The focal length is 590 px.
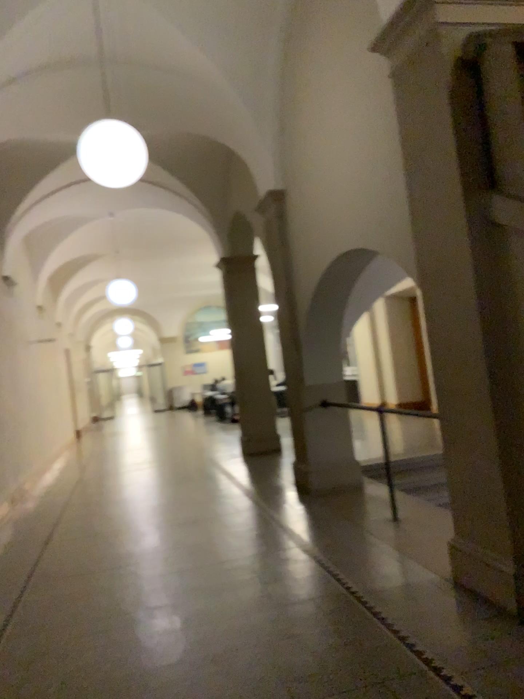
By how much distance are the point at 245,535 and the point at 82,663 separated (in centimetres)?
203

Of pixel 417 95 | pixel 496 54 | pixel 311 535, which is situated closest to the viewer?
pixel 496 54

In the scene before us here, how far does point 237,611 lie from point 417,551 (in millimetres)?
1406

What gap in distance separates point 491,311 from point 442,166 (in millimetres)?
839

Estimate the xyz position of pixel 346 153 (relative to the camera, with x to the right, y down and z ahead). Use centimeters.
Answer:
(70, -153, 475)

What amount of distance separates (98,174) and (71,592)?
3.02 m

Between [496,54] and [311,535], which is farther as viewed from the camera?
[311,535]

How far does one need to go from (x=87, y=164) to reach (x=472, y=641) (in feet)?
12.9

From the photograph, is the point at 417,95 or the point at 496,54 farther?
the point at 417,95

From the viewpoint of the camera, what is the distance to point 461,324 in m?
3.16

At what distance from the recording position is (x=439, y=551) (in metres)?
4.05

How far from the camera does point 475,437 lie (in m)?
3.18

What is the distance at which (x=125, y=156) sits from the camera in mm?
4445

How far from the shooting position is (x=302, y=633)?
3.06 m

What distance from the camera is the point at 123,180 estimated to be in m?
4.55

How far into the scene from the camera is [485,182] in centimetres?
300

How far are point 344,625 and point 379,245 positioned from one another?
2.61 metres

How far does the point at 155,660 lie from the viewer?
9.75 ft

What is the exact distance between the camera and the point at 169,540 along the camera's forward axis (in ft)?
16.3

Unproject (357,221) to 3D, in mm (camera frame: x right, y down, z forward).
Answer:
(774, -965, 4684)

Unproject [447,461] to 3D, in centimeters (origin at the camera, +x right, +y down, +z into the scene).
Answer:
(109, 70, 341)

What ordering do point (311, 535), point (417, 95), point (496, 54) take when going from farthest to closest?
1. point (311, 535)
2. point (417, 95)
3. point (496, 54)
